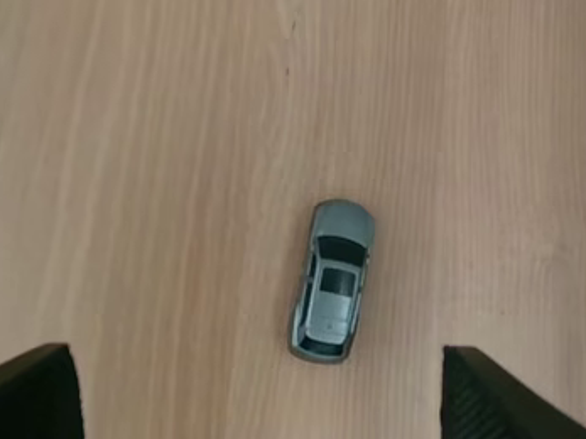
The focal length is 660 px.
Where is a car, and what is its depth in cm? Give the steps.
Position in the image: (343, 228)
Endpoints: (316, 362), (348, 201)
Apparent size = √((348 - 316)² + (362 - 201)²) = 164 px
True size ≈ 6.8 cm
Distance from the camera = focal length × true size / apparent size = 660 × 6.8 / 164 = 27.4 cm
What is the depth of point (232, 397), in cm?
26.7
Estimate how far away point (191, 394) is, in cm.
26.4
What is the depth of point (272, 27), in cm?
30.3
